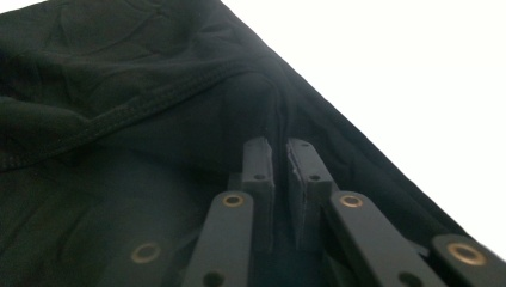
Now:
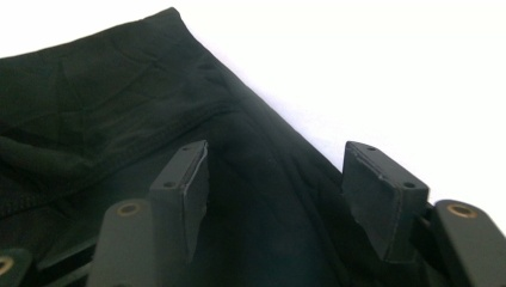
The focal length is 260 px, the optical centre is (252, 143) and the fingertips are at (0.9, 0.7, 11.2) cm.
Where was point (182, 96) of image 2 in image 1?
[192, 52]
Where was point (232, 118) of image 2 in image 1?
[248, 79]
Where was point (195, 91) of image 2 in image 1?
[206, 47]
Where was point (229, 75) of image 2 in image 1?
[246, 31]
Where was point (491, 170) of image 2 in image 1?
out of view
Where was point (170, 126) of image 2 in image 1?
[178, 85]
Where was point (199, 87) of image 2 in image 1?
[211, 43]
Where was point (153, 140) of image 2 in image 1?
[158, 99]
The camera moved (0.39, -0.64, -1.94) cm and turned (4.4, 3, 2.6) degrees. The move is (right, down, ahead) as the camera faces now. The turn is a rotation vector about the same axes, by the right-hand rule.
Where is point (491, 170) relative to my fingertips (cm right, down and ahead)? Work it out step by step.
Same point in image 1: out of view, so can't triangulate
Depth ≈ 15.1 cm
Right of the camera = (x − centre x) × depth / focal length = (491 − 252) × 15.1 / 260 = 13.9 cm
Down from the camera = (y − centre y) × depth / focal length = (170 − 143) × 15.1 / 260 = 1.6 cm
From the fingertips = (right, down, depth) − fingertips = (13.9, 1.6, 15.1) − (0.9, 0.7, 11.2) = (13.0, 0.9, 3.9) cm
Is that point where the fingertips would close? no
